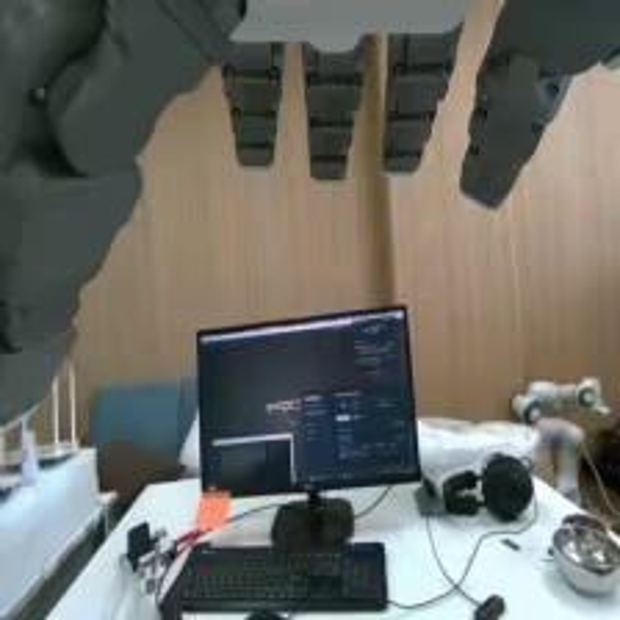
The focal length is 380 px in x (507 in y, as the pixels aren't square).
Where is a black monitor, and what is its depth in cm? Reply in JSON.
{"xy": [314, 405], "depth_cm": 94.8}
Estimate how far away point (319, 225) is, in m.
2.695
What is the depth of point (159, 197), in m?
2.631
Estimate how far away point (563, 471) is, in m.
2.486
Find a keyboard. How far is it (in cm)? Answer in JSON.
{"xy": [350, 577], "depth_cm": 75.5}
